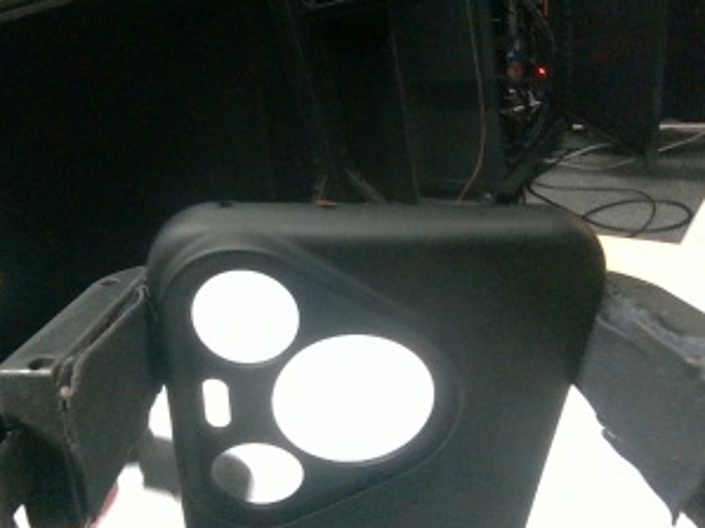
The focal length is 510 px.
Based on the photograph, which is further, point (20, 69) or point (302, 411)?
point (20, 69)

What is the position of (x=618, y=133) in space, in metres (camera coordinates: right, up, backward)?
(0.874, 0.431, -1.751)

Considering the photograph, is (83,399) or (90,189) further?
(90,189)

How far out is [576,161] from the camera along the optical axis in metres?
1.985

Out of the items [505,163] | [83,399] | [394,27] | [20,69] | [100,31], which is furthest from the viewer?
[505,163]

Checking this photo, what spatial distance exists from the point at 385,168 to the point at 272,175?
1.162 feet

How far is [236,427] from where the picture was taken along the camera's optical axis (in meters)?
0.090

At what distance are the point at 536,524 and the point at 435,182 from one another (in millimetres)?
1527

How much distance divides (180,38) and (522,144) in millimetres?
1182

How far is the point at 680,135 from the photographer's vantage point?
75.20 inches

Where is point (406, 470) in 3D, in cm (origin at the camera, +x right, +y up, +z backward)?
(1.0, -3.8, -9.5)

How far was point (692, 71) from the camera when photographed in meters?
1.767

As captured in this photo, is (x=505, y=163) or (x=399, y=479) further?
(x=505, y=163)

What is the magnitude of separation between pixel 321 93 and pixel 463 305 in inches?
60.22

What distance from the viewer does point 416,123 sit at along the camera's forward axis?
1559 millimetres

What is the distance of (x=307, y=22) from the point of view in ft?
4.649

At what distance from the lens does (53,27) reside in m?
0.954

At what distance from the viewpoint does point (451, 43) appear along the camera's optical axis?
1.370 m

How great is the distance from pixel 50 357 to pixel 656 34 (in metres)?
1.724

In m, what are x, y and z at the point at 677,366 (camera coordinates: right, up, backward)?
(0.045, -0.014, -0.074)

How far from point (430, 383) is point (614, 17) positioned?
1824 millimetres

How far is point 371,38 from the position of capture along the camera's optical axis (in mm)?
1377

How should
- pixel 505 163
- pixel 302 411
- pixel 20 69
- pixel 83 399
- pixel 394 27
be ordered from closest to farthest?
pixel 83 399, pixel 302 411, pixel 20 69, pixel 394 27, pixel 505 163
